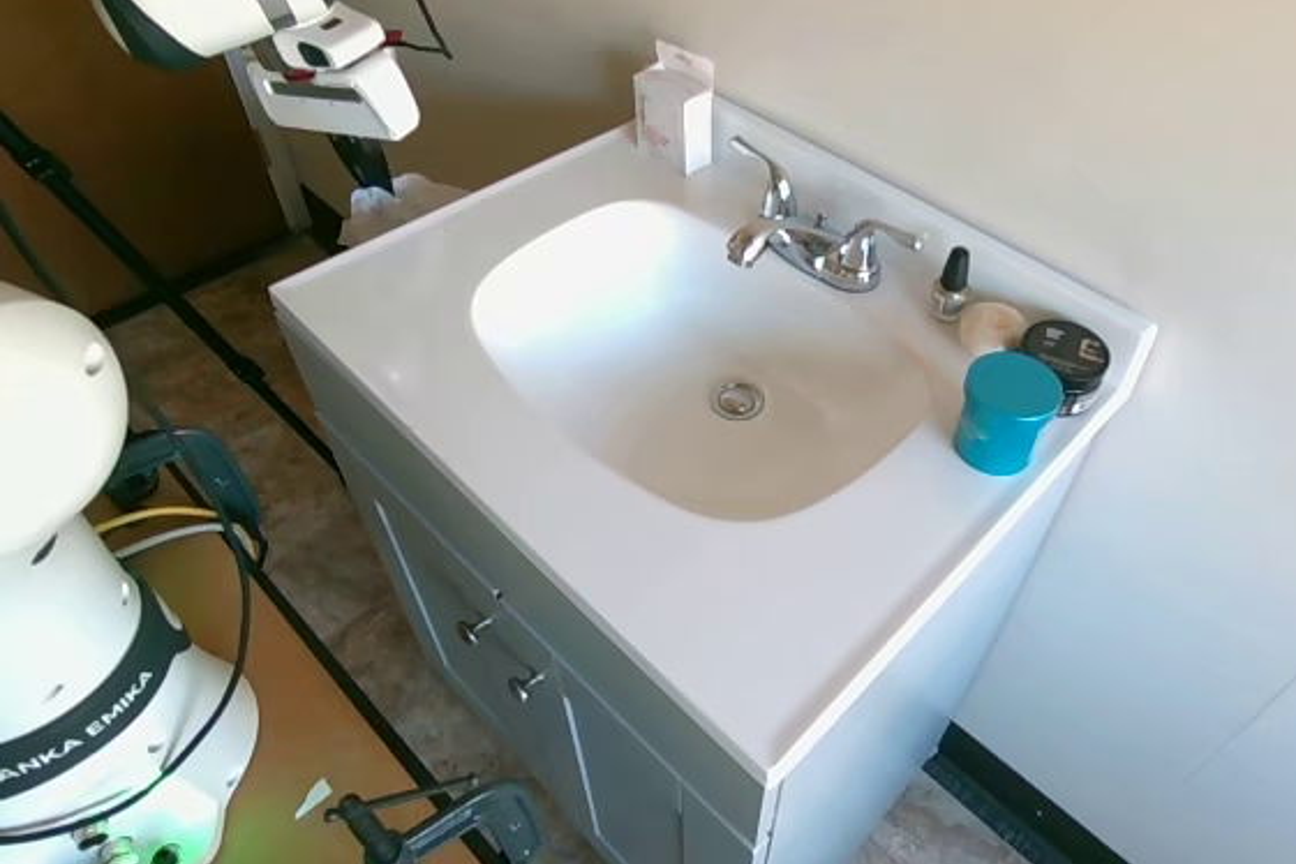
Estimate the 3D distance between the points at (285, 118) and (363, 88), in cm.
16.6
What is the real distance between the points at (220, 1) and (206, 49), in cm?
4.5
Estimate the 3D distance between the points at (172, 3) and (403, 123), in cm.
21.3
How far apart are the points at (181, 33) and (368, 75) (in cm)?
15.9
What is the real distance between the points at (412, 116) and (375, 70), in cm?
5.3
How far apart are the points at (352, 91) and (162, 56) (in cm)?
17.0
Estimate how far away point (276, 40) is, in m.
0.827
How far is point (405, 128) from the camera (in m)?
0.878
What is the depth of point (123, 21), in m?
0.684
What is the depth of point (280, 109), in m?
0.939
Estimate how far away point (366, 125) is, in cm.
88.5
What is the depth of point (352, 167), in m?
0.961
